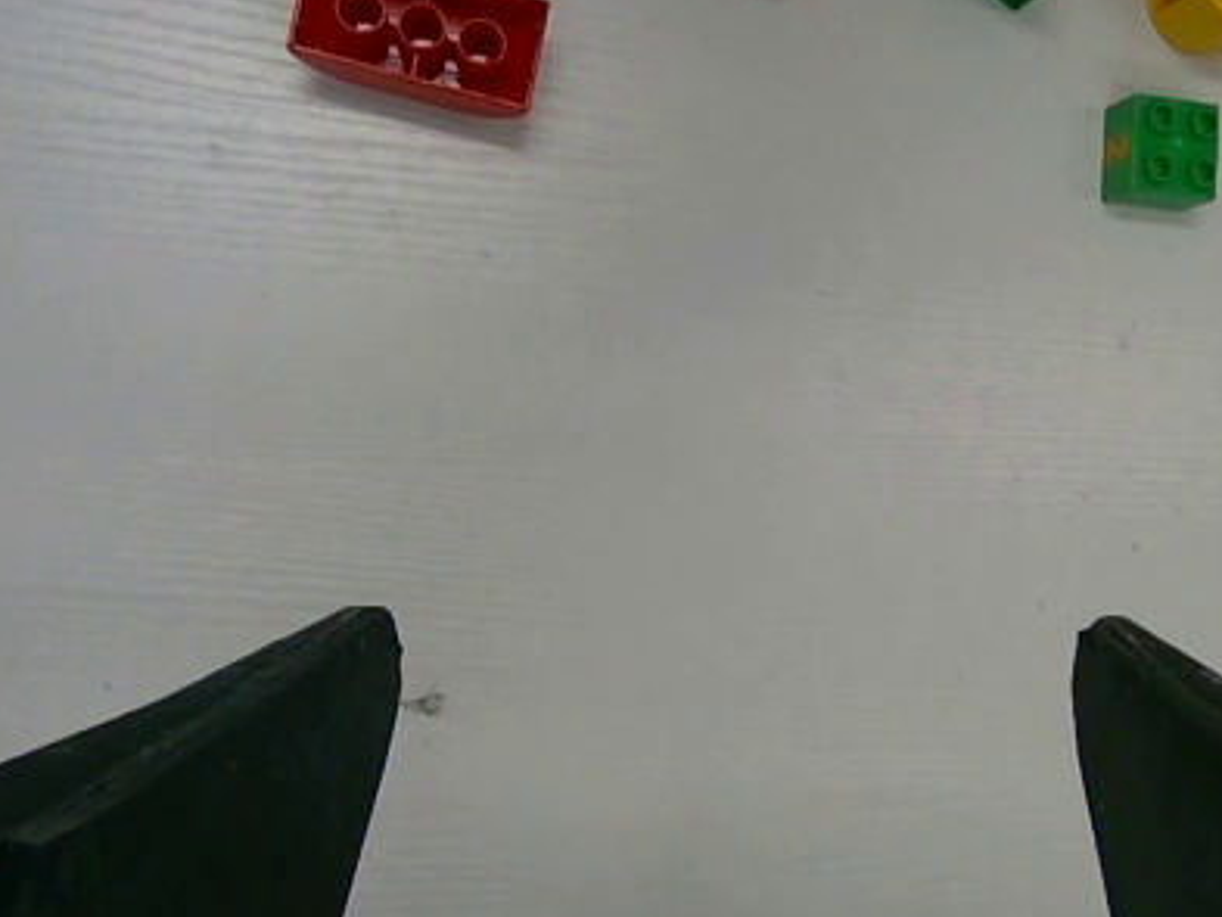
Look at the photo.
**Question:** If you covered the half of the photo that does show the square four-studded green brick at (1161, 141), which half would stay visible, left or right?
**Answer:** left

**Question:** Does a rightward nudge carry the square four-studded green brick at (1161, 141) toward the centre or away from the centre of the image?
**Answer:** away from the centre

